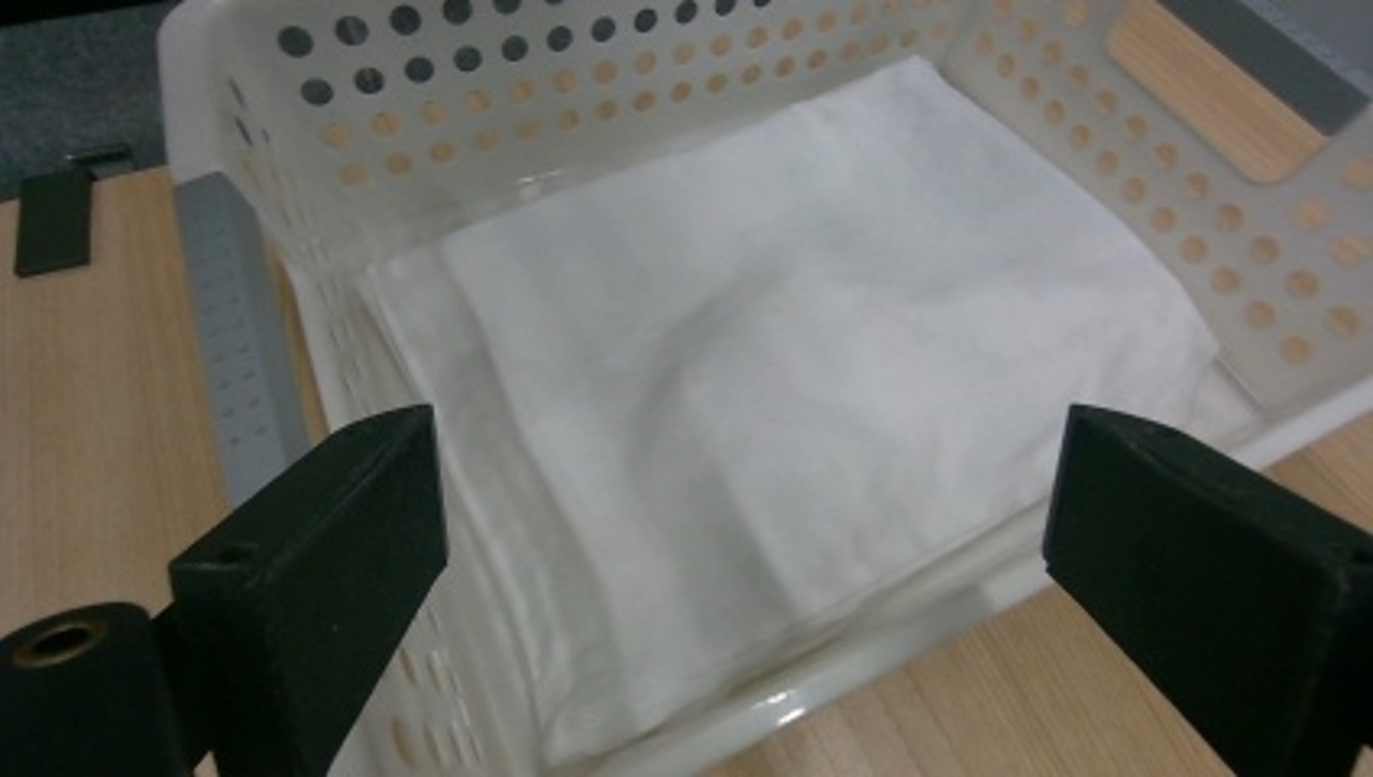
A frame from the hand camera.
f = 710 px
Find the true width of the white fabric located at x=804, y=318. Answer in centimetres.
Roughly 22.4cm.
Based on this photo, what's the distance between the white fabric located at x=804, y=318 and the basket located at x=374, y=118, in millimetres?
Roughly 146mm.
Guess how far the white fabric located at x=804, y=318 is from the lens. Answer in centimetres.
Roughly 21.2cm.
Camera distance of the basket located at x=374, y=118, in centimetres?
Roughly 21.6cm.
